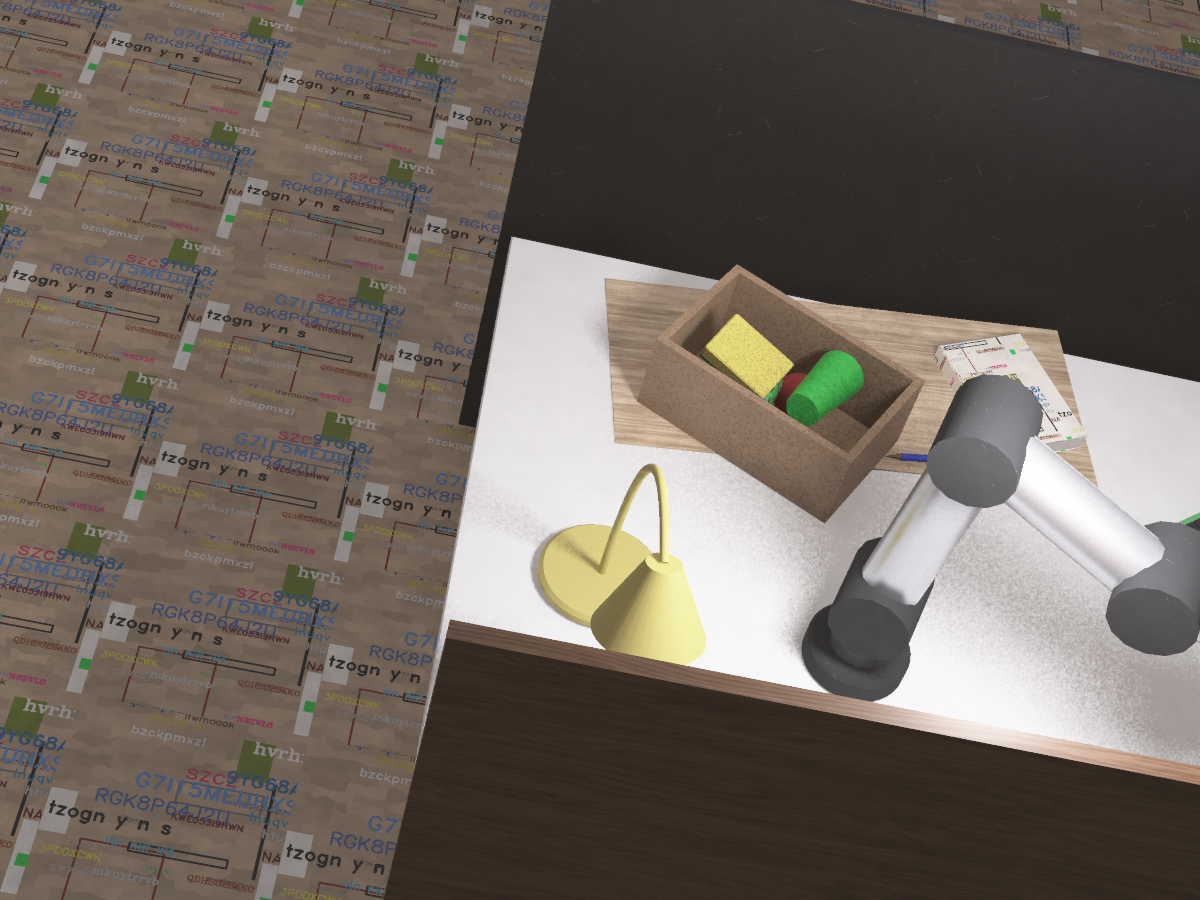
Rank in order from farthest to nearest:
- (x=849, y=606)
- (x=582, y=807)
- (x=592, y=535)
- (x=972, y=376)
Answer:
(x=972, y=376) > (x=592, y=535) > (x=849, y=606) > (x=582, y=807)

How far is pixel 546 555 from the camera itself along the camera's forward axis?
2.536 meters

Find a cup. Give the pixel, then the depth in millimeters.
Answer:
(825, 387), 2674 millimeters

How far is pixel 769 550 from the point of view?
2637mm

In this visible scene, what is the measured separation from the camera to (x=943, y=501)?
2.263m

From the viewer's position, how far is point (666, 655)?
218.2 cm

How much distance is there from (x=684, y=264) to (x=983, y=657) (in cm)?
103.4

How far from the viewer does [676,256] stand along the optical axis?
3377mm

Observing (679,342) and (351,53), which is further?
(351,53)

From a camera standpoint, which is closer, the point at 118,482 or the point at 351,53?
the point at 118,482

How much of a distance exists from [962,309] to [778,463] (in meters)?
0.857

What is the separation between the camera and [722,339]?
2682mm

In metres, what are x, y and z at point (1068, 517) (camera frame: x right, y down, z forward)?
(0.497, 0.072, 2.201)

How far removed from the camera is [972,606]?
2.642 meters

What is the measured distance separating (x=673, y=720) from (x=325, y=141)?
2.565m

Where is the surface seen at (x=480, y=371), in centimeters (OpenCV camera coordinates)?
(-20.8, -13.7, 361.4)

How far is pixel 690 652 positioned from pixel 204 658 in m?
1.306

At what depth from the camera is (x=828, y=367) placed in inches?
106.30
